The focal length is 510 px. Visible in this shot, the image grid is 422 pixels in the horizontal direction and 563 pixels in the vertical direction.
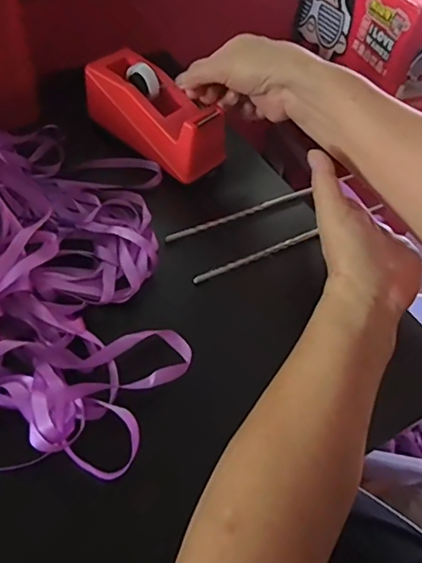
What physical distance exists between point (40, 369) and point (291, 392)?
0.534 ft

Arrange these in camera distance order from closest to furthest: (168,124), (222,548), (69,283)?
(222,548), (69,283), (168,124)

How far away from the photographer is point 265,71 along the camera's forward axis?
0.389 meters

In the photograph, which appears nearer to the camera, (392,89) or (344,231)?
(344,231)

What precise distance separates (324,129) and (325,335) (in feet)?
0.545

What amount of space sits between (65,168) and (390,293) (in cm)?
31.5

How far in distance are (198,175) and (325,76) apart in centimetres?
15.1

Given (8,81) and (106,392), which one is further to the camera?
(8,81)

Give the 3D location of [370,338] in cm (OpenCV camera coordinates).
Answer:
(10.2, 3.6, 33.8)

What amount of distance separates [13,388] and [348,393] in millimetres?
204

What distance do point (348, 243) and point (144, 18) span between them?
0.407 m

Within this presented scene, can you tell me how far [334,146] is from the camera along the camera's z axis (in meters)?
0.397

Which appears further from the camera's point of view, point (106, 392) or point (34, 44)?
point (34, 44)

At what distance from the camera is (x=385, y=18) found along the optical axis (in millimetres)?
569

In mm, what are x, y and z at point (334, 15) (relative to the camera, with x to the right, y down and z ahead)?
(161, -347, 647)

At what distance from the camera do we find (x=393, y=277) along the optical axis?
0.356 m

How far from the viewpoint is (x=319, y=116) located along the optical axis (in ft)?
1.270

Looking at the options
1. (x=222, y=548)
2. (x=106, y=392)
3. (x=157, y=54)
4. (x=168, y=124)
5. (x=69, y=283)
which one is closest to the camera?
(x=222, y=548)

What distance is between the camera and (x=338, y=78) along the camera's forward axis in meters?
0.370

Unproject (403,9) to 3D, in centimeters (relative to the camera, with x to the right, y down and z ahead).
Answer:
(21.0, -29.7, 54.5)

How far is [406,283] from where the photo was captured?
362 millimetres

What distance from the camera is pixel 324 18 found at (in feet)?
2.183

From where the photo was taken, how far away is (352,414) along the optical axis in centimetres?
31.2
